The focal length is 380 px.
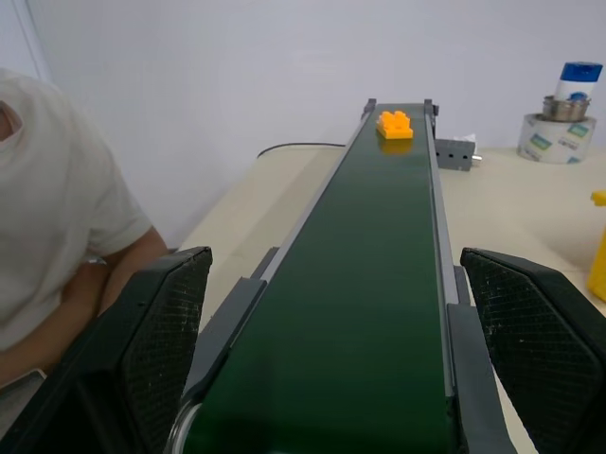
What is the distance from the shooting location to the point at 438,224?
0.764 ft

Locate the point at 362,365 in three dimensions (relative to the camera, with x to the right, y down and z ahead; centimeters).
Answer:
(2.0, 4.8, 13.1)

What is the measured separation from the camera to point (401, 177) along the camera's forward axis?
314 millimetres

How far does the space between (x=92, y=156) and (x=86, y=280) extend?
0.20 meters

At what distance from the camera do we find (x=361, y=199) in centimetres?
27.3

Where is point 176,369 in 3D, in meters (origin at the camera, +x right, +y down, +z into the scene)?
(-0.027, 0.029, 0.078)

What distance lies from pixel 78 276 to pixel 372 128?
0.51 meters

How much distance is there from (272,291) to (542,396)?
0.397 ft

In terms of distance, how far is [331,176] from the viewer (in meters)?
0.32

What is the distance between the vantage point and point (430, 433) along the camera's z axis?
105mm

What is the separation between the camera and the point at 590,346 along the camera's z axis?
6.0 centimetres

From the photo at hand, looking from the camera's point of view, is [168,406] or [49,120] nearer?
[168,406]

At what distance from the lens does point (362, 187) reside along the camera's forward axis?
0.963 ft

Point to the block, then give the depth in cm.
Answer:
(395, 123), 45.4 cm

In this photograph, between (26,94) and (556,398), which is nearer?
(556,398)

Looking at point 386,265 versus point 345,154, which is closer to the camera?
point 386,265

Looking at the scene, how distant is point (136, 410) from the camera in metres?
0.06

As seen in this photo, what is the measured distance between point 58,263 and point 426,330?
572 mm
